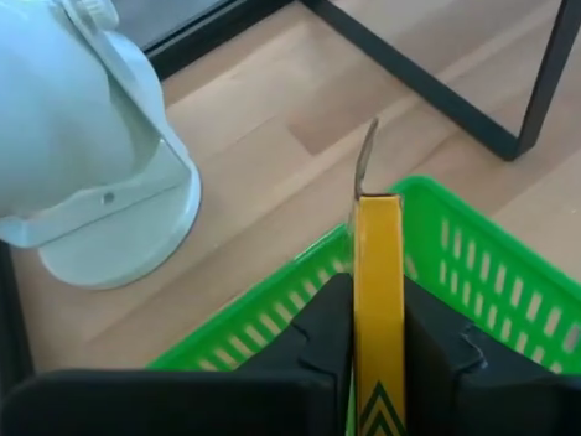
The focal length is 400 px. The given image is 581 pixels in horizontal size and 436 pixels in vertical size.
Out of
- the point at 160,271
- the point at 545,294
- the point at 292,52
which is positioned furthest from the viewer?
the point at 292,52

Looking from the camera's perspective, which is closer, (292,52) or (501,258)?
(501,258)

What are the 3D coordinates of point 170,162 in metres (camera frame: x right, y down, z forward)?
(-0.066, -0.030, 0.229)

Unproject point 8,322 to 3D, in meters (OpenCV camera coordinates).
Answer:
(-0.156, 0.058, 0.237)

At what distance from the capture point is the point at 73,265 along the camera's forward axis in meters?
0.238

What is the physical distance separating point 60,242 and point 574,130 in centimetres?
29.8

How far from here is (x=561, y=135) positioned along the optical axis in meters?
0.205

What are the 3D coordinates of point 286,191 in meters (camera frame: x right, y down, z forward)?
(-0.002, -0.016, 0.238)

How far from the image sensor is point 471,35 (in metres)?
0.261

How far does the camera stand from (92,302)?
0.776ft

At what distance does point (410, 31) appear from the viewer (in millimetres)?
279

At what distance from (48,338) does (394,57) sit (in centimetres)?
27.1

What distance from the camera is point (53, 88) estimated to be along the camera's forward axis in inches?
5.55

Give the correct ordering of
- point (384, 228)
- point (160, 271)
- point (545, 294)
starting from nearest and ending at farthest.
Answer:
point (384, 228)
point (545, 294)
point (160, 271)

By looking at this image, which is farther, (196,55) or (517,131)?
(196,55)

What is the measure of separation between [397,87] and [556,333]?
0.597ft

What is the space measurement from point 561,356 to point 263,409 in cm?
13.0

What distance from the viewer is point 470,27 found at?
26.5cm

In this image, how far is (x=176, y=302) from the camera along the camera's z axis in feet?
0.729

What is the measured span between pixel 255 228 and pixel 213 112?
0.348ft

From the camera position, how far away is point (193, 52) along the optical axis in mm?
323

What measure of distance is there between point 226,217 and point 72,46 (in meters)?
0.117

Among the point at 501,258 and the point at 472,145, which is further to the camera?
the point at 472,145
